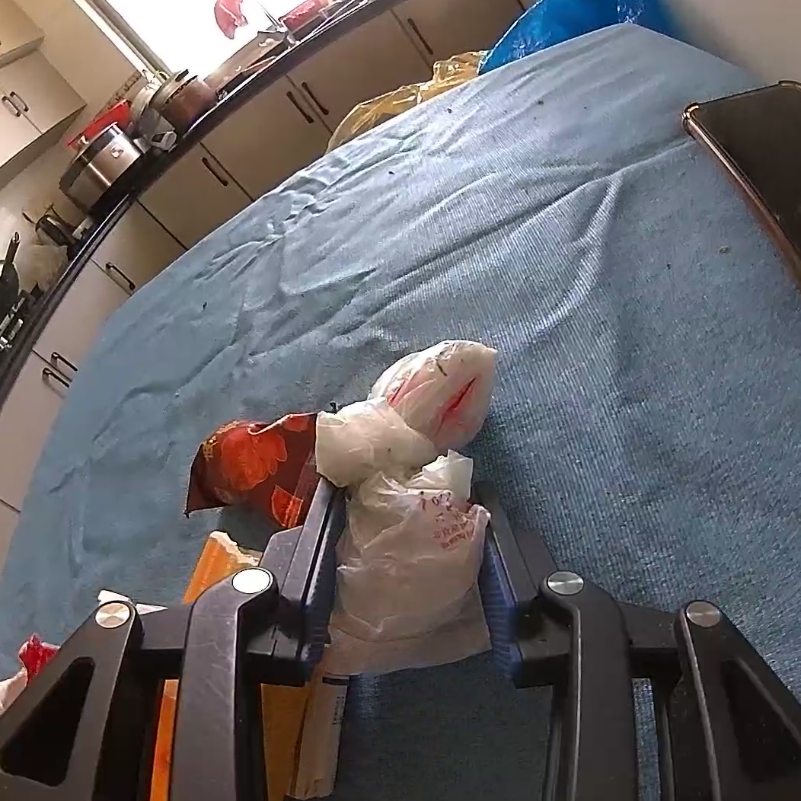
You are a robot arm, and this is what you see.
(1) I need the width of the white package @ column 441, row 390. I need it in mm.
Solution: About 27 mm, judging by the image.
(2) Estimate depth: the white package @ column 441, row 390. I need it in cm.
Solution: 12.0 cm, roughly.
